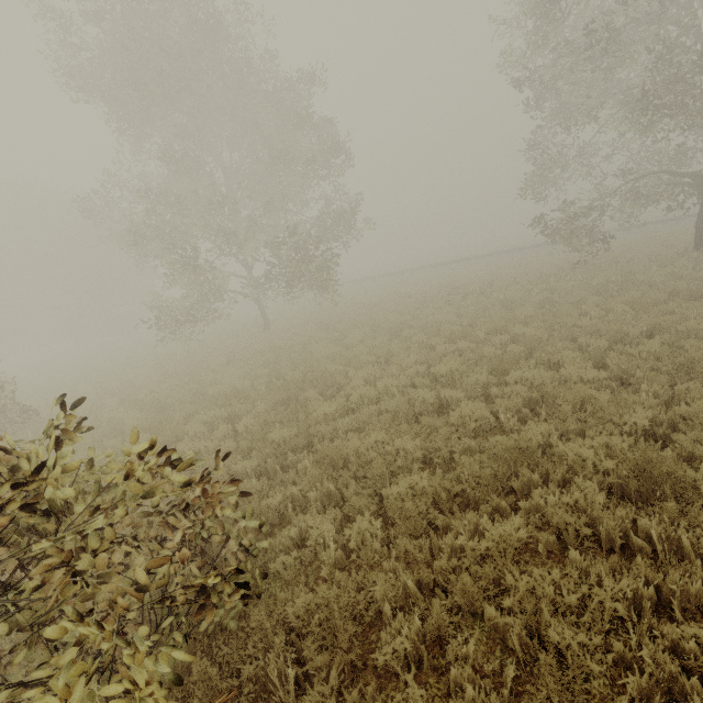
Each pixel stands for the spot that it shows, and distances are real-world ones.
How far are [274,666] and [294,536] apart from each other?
1.88 metres

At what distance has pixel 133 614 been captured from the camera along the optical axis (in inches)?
114

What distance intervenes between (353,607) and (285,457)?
347 centimetres

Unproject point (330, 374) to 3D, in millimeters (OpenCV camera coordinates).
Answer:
(-657, 691, 10789)

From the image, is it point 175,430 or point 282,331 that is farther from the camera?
point 282,331

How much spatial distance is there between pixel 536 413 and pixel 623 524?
3190 millimetres

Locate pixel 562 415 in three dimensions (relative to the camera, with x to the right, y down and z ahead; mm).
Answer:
(3508, 1066, 5832)

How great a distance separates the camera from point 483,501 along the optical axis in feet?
16.0

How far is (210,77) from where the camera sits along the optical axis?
1641 centimetres

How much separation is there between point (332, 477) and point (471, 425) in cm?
266

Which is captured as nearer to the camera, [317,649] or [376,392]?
[317,649]

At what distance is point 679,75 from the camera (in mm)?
11867

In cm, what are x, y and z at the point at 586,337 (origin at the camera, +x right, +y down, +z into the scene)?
(626, -37, 938)

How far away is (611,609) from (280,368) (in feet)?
33.4

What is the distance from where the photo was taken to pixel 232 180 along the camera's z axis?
799 inches

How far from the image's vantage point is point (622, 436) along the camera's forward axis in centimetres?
553

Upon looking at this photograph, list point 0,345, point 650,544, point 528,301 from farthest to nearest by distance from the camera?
point 0,345 > point 528,301 > point 650,544

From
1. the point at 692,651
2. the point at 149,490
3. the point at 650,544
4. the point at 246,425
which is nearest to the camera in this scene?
the point at 149,490

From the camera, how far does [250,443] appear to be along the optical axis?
8.23 metres

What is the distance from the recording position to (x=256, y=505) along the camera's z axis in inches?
204

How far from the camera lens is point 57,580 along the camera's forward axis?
215 cm

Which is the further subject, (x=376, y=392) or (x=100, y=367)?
(x=100, y=367)

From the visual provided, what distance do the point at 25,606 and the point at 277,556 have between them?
287 centimetres
